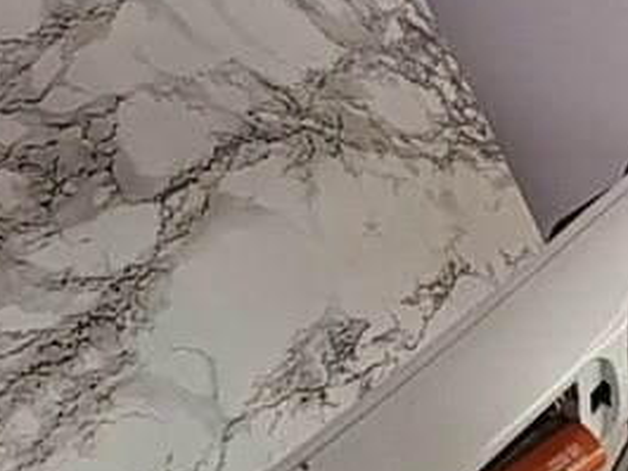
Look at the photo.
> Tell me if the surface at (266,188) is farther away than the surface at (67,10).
yes
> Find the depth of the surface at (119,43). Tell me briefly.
378mm, roughly.
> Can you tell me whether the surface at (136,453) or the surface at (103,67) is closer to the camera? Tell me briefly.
The surface at (136,453) is in front.
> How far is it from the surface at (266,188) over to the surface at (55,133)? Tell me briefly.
Best guess: 129mm.
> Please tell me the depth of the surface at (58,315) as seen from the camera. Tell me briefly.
Around 295mm.
